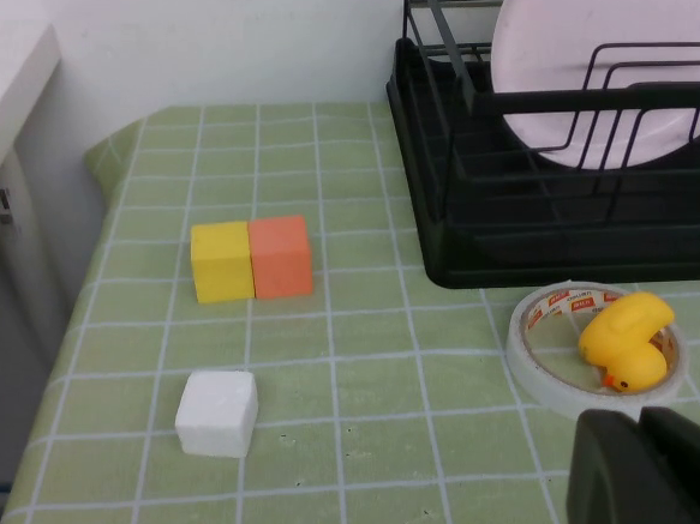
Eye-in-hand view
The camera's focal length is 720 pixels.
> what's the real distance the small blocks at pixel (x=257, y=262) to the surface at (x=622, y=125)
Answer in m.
0.289
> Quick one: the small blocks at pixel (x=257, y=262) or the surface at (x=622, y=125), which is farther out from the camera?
surface at (x=622, y=125)
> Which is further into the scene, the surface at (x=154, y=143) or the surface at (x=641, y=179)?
surface at (x=154, y=143)
